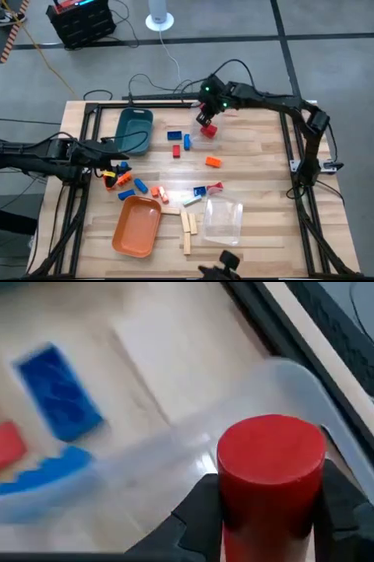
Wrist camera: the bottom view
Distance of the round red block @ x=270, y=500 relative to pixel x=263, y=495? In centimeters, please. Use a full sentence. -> The actual distance between pixel x=263, y=495 and the round red block @ x=270, y=500 is close to 0.2 centimeters.
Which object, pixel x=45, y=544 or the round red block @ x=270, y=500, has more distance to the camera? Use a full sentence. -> Comparing pixel x=45, y=544 with the round red block @ x=270, y=500, the object at greater depth is pixel x=45, y=544.
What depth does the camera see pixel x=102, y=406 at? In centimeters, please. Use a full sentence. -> Pixel x=102, y=406 is at a depth of 24.6 centimeters.
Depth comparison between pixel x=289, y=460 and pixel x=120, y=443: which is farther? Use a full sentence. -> Of pixel x=289, y=460 and pixel x=120, y=443, the more distant from the viewpoint is pixel x=120, y=443.
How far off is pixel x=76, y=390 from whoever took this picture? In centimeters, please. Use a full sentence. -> The depth of pixel x=76, y=390 is 22.7 centimeters.
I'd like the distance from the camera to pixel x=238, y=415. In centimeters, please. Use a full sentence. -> Seen from the camera, pixel x=238, y=415 lies at a depth of 23.8 centimeters.
